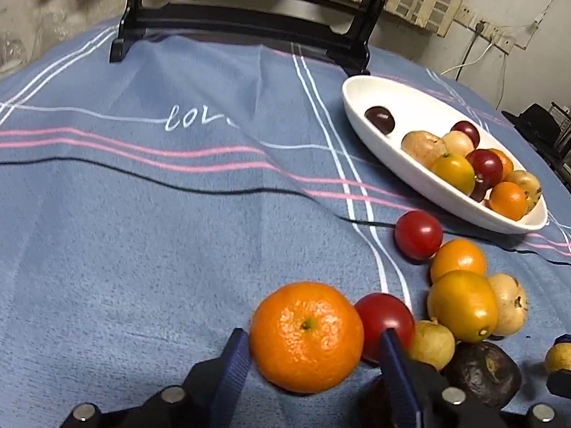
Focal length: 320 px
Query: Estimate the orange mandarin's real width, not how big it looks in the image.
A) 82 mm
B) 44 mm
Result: B
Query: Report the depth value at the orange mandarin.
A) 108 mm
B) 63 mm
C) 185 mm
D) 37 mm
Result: A
